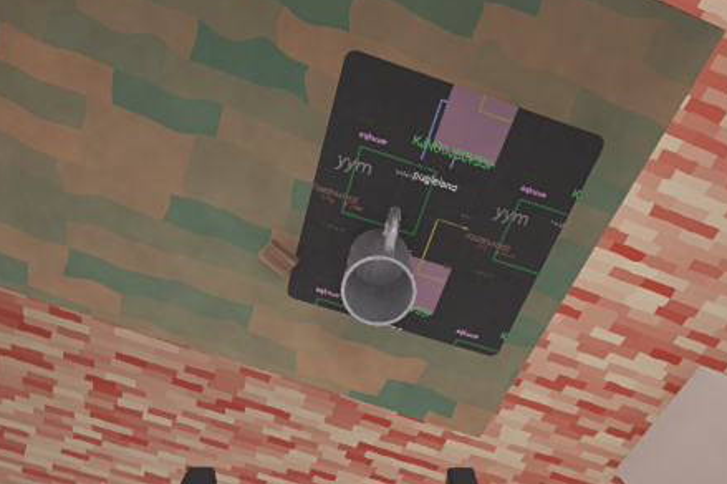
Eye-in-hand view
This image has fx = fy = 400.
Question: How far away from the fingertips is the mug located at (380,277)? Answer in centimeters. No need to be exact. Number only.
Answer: 37

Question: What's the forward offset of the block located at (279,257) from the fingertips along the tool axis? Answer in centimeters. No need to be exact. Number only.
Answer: 35

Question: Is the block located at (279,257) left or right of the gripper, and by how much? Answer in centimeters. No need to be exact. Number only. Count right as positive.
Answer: -9

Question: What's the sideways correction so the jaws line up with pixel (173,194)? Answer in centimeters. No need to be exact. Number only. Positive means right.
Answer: -21

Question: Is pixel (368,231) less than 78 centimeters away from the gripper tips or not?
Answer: Yes

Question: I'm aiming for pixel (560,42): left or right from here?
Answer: right

